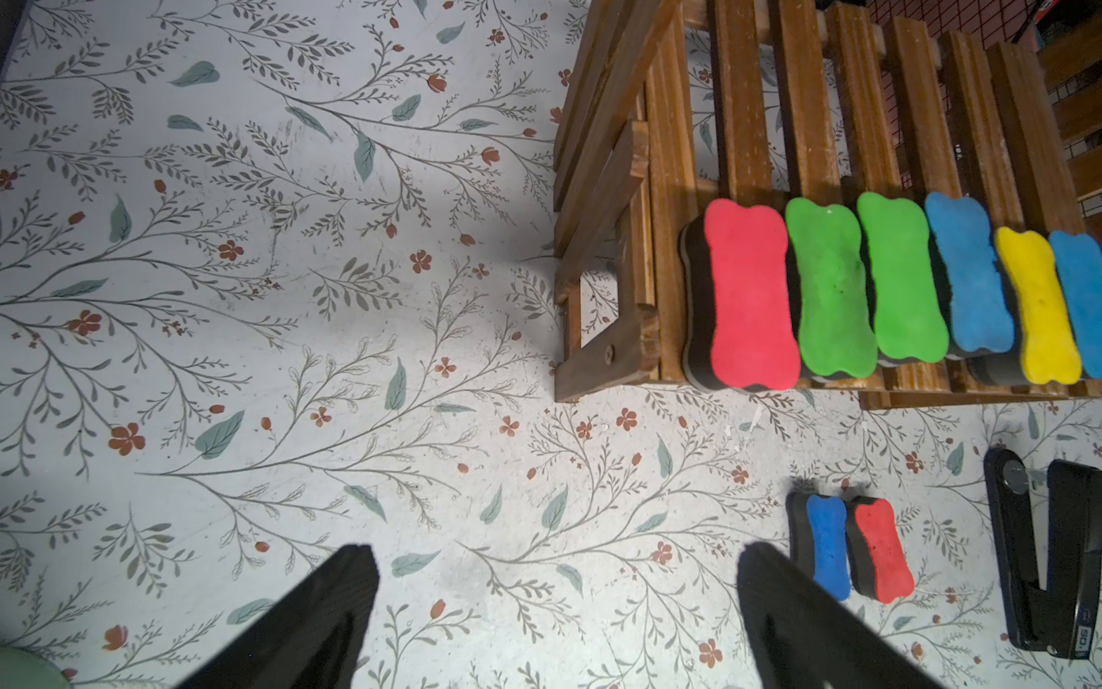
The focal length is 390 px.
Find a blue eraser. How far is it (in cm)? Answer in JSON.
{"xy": [981, 324], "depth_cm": 16.8}
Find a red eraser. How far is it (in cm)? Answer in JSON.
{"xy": [878, 563], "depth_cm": 29.9}
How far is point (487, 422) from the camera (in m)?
0.28
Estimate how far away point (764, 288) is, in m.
0.15
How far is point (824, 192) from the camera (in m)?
0.19
